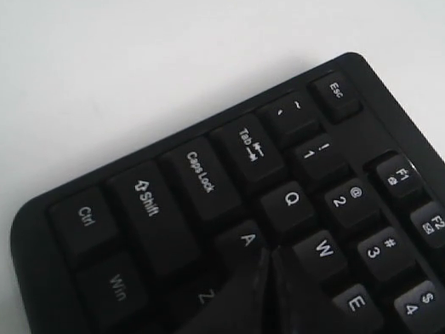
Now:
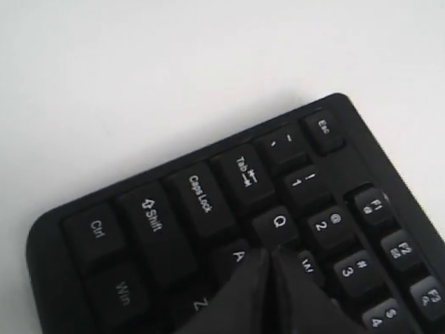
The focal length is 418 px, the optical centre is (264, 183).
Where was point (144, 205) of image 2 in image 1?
[137, 188]
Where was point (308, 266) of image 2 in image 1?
[327, 248]
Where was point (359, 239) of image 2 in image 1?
[384, 215]
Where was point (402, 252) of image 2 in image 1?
[435, 227]
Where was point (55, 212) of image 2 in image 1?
[40, 200]
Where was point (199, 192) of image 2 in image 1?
[199, 170]
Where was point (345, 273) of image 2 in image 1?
[370, 254]
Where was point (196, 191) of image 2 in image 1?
[195, 169]
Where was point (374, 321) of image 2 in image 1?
[409, 308]
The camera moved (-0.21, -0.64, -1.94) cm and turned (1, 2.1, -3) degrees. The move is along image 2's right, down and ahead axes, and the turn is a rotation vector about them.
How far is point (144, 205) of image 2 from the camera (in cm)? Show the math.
Same point in image 1: (137, 188)
Lens distortion: small
With the camera's turn undone = (137, 188) rotated by (-1, -2.1, 3) degrees = (120, 188)
Parallax in x = 120 - 144 = -24 px
Pixels from centre = 120 - 264 = -144 px
Depth = (focal length · move right - pixels from centre · move ahead) / parallax = (418 · (-0.21) - (-144) · (-1.94)) / (-24) = (-87.78 - 279.36) / (-24) = -367.14 / (-24) = 15.3 cm
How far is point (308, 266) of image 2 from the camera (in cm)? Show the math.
Same point in image 1: (327, 248)
Lens distortion: small
With the camera's turn undone = (327, 248) rotated by (-1, -2.1, 3) degrees = (308, 258)
Parallax in y = 258 - 266 = -8 px, too small to triangulate
Depth by eye ≈ 15.0 cm
